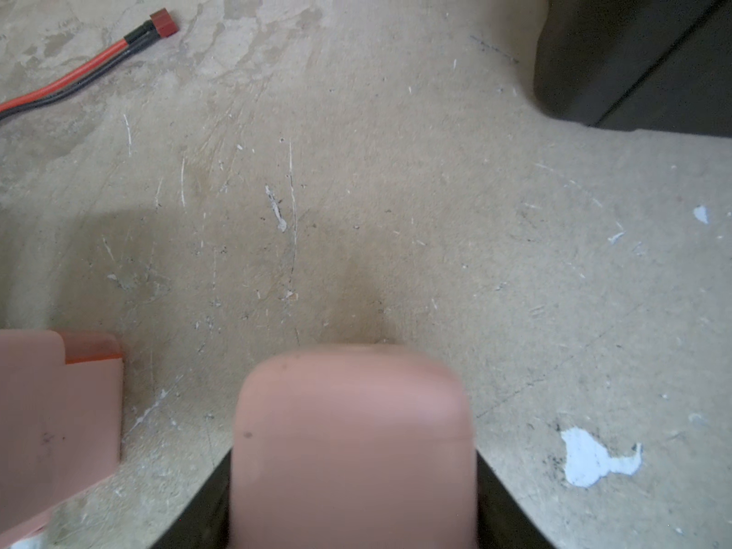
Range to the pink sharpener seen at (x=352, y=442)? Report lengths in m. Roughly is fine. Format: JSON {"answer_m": 0.07}
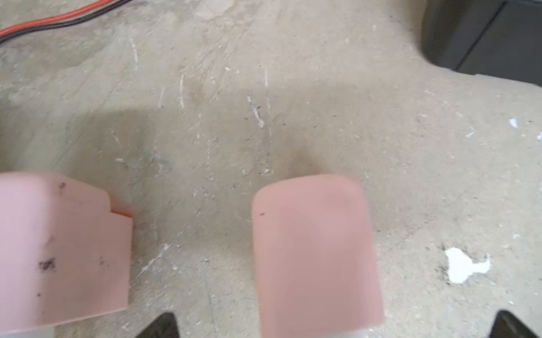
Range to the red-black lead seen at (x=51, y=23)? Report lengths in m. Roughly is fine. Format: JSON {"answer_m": 0.28}
